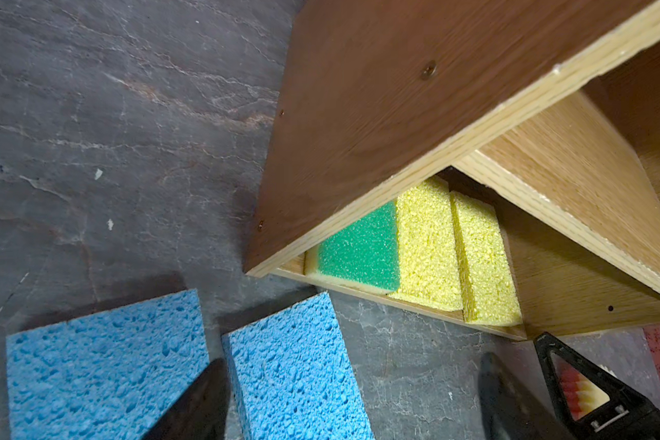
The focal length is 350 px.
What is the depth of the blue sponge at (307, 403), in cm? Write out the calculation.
Physical span ≈ 7.6 cm
Edge pixels: (242, 424), (358, 387)
Span in pixels = √((358 − 242)² + (424 − 387)²) = 122 px
Depth = focal length × physical span ÷ span in pixels = 350 × 7.6 ÷ 122 = 21.8 cm
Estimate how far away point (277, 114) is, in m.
0.30
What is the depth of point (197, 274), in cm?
21.1
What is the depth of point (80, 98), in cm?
21.0
